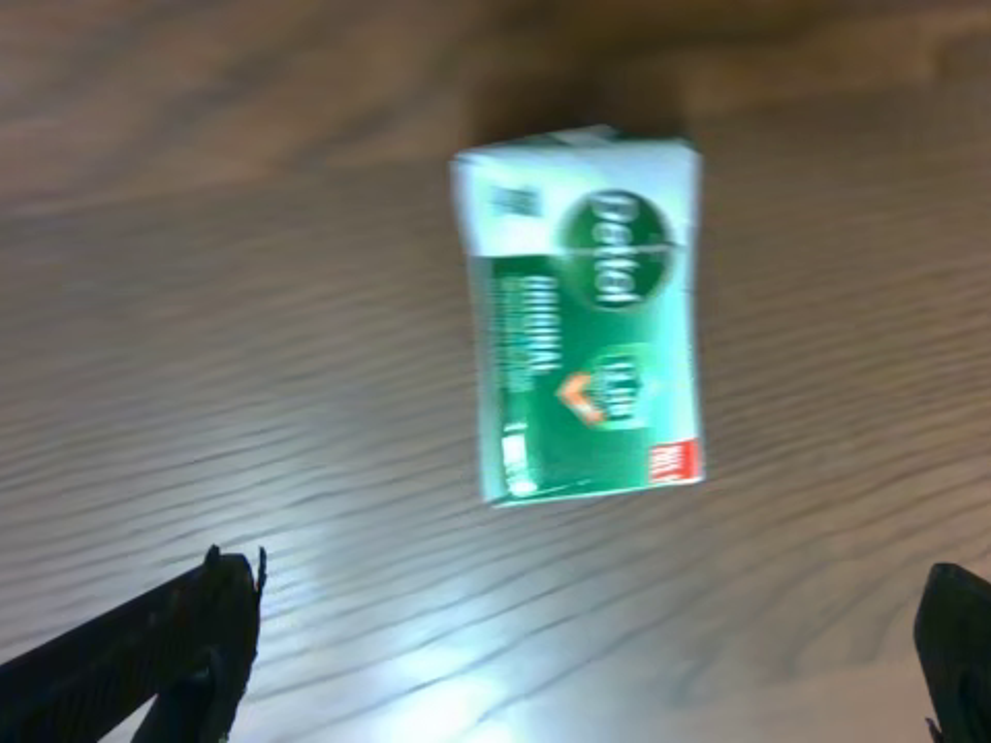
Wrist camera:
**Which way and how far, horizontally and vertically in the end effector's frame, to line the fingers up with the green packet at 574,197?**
3 millimeters to the left, then 43 millimeters up.

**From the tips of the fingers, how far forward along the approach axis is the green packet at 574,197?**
Approx. 84 millimeters.

